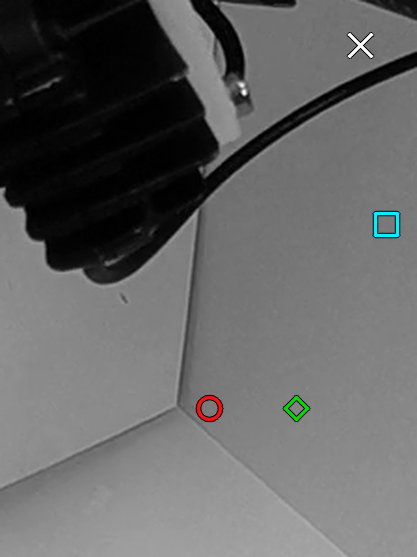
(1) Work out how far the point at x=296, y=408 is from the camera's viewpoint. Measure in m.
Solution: 0.65m
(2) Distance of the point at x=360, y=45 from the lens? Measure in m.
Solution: 0.46m
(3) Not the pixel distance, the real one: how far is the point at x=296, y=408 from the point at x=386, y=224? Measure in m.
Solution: 0.23m
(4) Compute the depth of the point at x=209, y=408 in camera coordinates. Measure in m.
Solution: 0.77m
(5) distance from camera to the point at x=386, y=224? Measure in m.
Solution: 0.50m
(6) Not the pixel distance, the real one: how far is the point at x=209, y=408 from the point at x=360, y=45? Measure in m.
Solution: 0.47m
